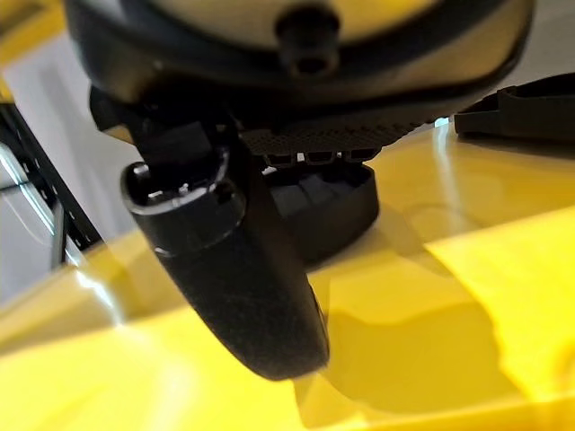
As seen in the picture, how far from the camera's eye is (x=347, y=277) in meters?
0.16

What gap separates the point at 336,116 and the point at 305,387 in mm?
100

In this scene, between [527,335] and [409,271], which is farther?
[409,271]

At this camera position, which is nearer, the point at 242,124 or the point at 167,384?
the point at 242,124

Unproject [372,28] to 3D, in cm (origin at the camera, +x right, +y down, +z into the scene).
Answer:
(1.4, -3.2, 4.4)

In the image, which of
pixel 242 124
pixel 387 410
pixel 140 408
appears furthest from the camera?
pixel 140 408

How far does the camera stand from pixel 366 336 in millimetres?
118

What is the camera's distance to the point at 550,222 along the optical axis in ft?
0.45

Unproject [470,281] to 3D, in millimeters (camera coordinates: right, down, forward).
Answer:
(84, 26, 124)

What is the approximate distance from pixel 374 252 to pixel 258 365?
0.379 ft

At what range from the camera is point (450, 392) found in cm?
8.6

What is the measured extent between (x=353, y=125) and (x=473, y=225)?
133 millimetres

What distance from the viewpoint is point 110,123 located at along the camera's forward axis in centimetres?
6.1

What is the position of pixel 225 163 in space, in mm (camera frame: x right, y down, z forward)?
(-13, -13, 57)

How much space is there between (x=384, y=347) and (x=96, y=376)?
0.16 metres

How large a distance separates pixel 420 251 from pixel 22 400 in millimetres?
253

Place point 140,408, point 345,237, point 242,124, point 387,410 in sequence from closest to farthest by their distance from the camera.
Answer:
1. point 242,124
2. point 387,410
3. point 140,408
4. point 345,237

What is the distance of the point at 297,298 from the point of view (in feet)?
0.24

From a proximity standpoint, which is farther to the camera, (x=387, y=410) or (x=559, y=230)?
(x=559, y=230)

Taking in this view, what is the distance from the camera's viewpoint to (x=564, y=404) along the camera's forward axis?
74mm

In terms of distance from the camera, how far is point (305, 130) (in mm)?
66

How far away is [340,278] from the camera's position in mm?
161

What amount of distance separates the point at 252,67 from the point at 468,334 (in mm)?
115
